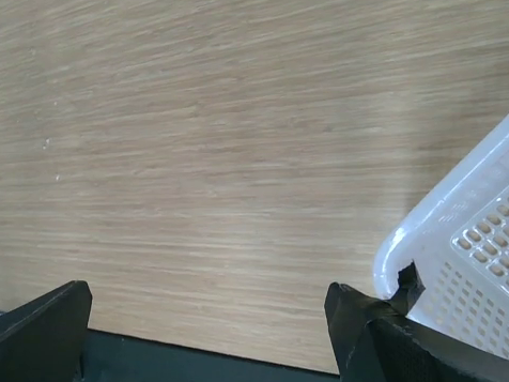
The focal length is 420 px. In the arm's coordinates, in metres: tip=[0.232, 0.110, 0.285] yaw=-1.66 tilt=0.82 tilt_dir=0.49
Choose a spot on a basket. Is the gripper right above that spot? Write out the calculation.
Basket: pixel (464, 234)
Spot straight below the gripper: (362, 204)
Gap right in the image ≈ 0.083 m
Gap up in the image ≈ -0.019 m
Image right, in the arm's axes = (cos(yaw), sin(yaw)) = (cos(-1.66), sin(-1.66)) = (-0.089, -0.996)
Image up, in the arm's axes = (-sin(yaw), cos(yaw)) = (0.996, -0.089)
Move = gap right * image right + gap up * image up = 0.083 * (-0.089, -0.996) + (-0.019) * (0.996, -0.089) = (-0.026, -0.081) m
Target = tip + move = (0.232, 0.110) + (-0.026, -0.081) = (0.206, 0.029) m
Length of the move = sqrt((-0.026)^2 + (-0.081)^2) = 0.085 m
Lined up (within 0.02 m)? 0.085 >= 0.02, so no
